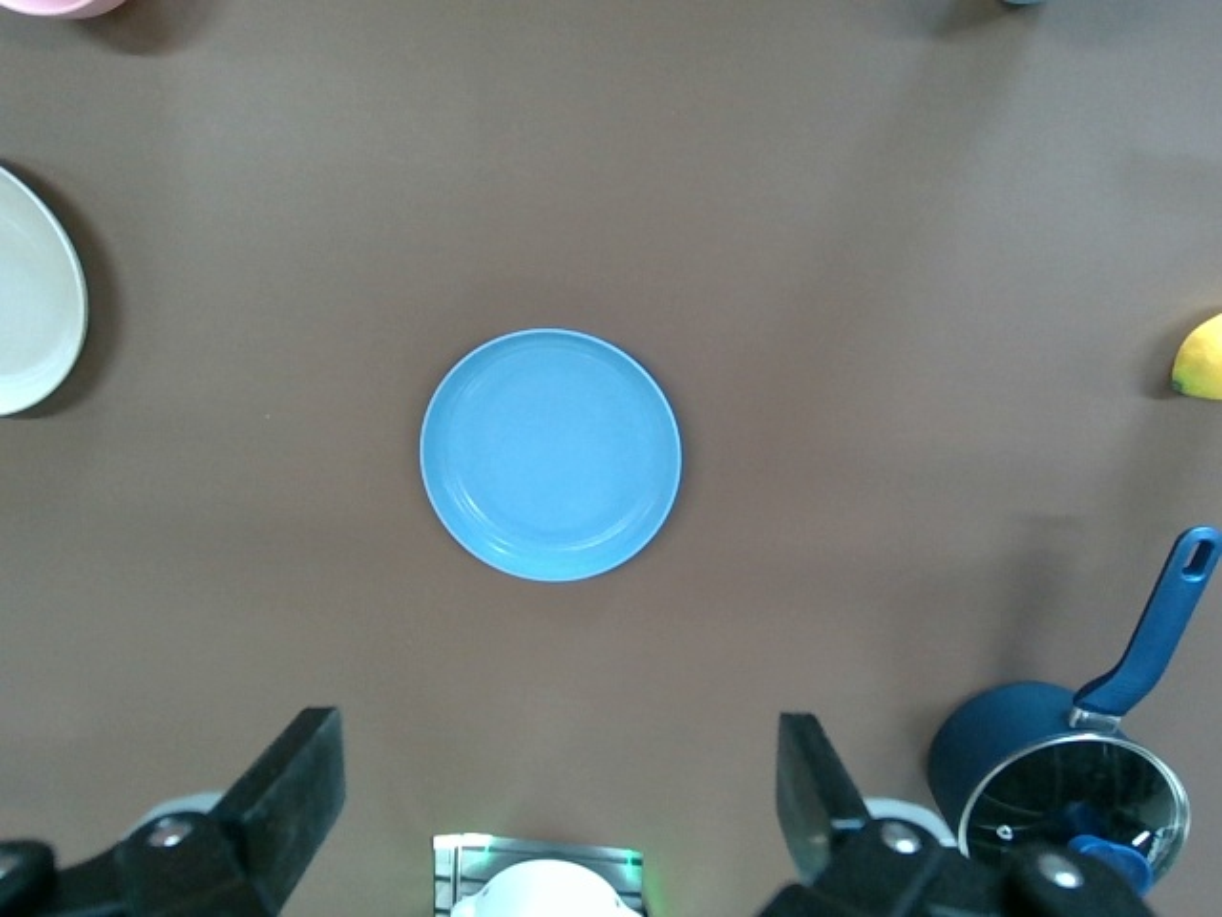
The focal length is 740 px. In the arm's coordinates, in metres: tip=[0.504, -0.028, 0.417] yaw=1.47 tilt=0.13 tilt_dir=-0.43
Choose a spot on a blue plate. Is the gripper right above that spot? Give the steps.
Blue plate: pixel (548, 438)
Spot straight below the gripper: (619, 409)
Error right in the image: about -0.055 m
Error up in the image: about -0.023 m
Image right, in the arm's axes = (cos(yaw), sin(yaw)) = (cos(1.47), sin(1.47)) = (0.101, 0.995)
Image up, in the arm's axes = (-sin(yaw), cos(yaw)) = (-0.995, 0.101)
Move = error right * image right + error up * image up = -0.055 * (0.101, 0.995) + (-0.023) * (-0.995, 0.101) = (0.017, -0.057) m
Goal = tip + move = (0.504, -0.028) + (0.017, -0.057) = (0.521, -0.085) m
Distance to move = sqrt(0.017^2 + (-0.057)^2) = 0.059 m
Lined up (within 0.02 m)? 0.059 >= 0.02, so no
